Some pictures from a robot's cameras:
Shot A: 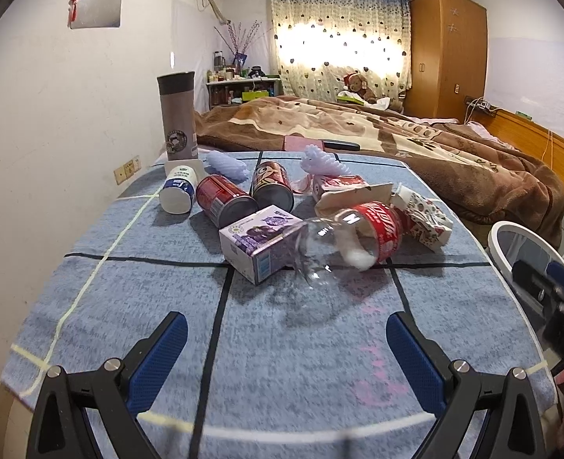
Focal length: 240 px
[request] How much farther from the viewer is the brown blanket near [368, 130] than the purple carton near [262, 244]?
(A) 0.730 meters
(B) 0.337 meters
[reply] A
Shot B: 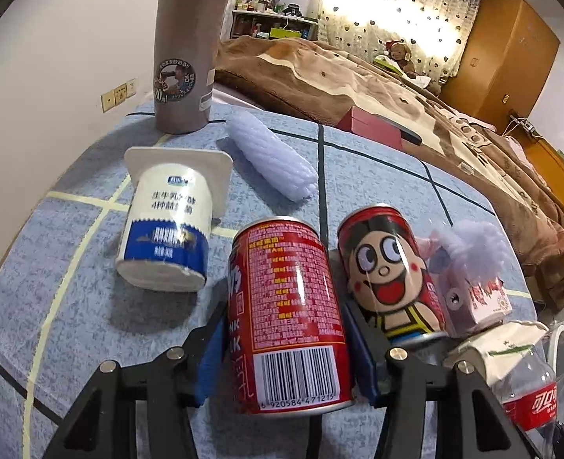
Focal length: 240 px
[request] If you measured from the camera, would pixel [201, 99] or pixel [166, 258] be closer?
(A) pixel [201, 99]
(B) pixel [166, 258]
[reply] B
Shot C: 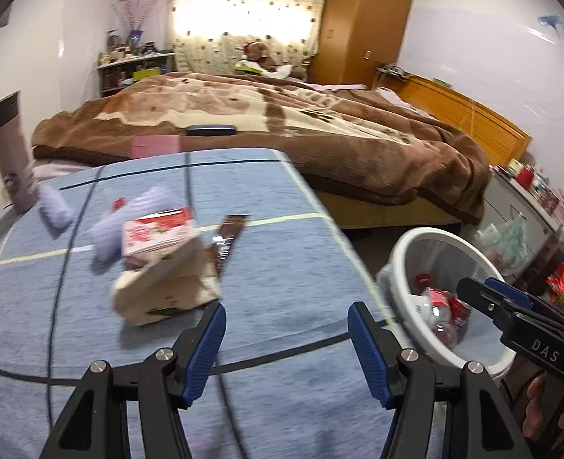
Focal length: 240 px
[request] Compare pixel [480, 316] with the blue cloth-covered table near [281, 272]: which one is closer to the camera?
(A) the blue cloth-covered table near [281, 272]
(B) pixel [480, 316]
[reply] A
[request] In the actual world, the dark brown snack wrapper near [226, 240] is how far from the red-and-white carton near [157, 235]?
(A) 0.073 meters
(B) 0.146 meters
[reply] A
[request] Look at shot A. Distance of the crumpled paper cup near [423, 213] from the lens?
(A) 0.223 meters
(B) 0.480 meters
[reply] A
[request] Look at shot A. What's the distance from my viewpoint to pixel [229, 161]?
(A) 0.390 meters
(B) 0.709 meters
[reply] A
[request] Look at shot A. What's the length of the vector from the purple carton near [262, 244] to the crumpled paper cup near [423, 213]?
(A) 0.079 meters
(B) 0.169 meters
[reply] B
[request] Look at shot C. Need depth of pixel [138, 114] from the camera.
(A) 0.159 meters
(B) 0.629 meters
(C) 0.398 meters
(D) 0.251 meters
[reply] B
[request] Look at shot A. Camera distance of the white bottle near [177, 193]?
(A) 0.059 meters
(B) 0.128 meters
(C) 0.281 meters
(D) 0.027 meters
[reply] C
